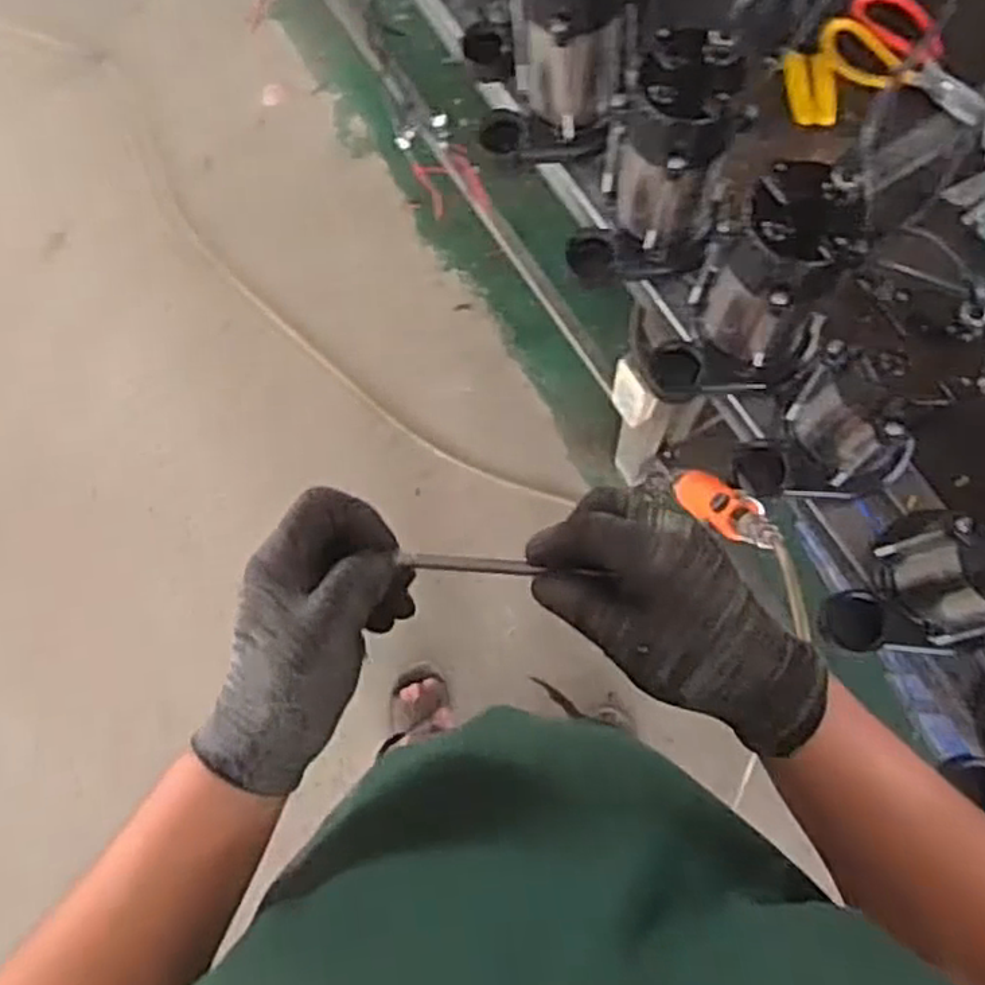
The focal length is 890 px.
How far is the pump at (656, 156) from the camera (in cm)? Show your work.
Opposite edges: (707, 28), (605, 284)
True size ≈ 24.9 cm
Size in the image = √((707 − 605)² + (284 − 28)²) = 276 px
Depth = focal length × true size / size in the image = 890 × 24.9 / 276 = 80.3 cm
